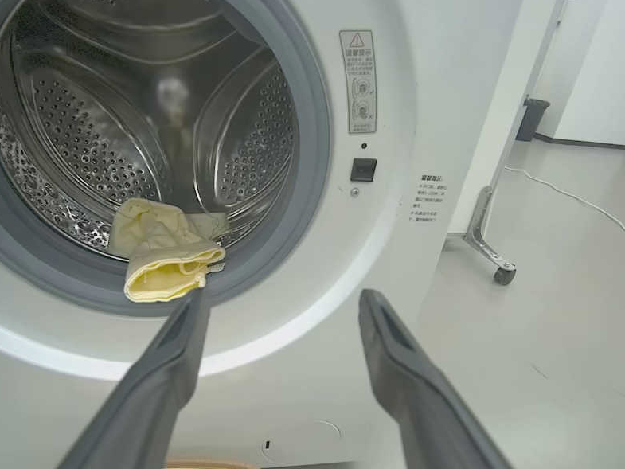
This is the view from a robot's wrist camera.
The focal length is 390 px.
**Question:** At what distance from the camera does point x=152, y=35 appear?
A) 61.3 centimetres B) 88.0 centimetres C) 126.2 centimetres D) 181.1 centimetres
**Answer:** A) 61.3 centimetres

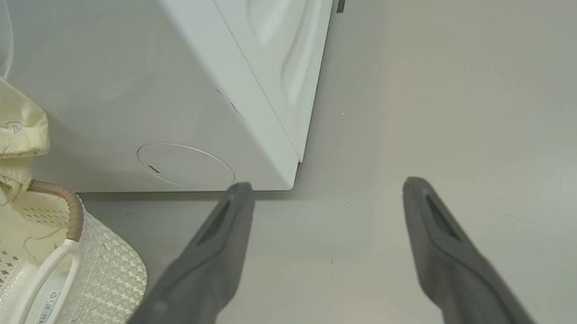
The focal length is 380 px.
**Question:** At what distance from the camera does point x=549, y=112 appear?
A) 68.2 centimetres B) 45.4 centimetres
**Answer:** B) 45.4 centimetres

